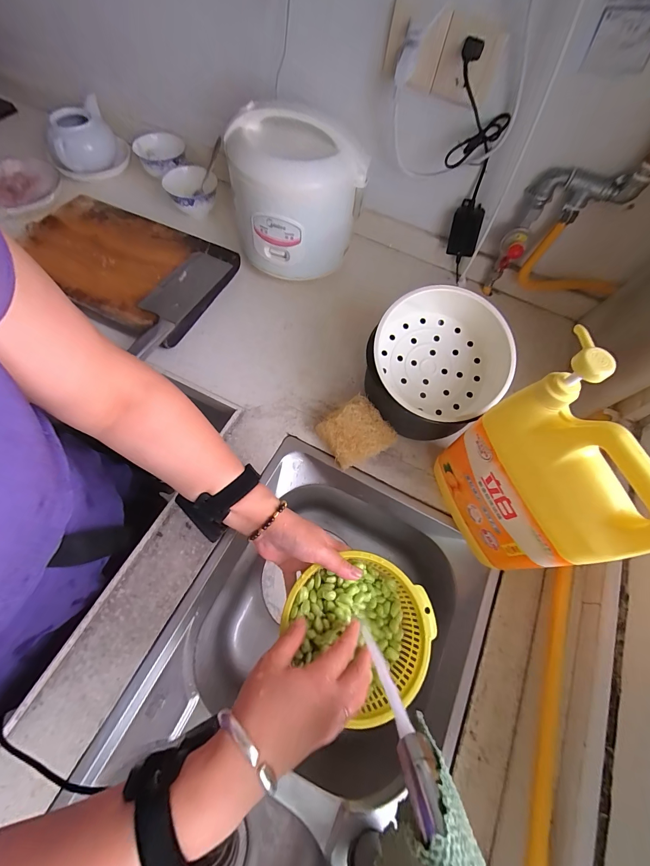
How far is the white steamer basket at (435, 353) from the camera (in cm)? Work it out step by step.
Endpoints: (372, 351), (516, 351)
True span ≈ 21.3 cm
Apparent span = 516 − 372 = 144 px
Focal length ≈ 330 px
Distance from the camera = focal length × true span / apparent span = 330 × 21.3 / 144 = 48.8 cm
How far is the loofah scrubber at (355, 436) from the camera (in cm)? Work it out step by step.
Endpoints: (326, 449), (379, 413)
True span ≈ 10.0 cm
Apparent span = √((379 − 326)² + (449 − 413)²) = 64 px
Distance from the camera = focal length × true span / apparent span = 330 × 10.0 / 64 = 51.6 cm
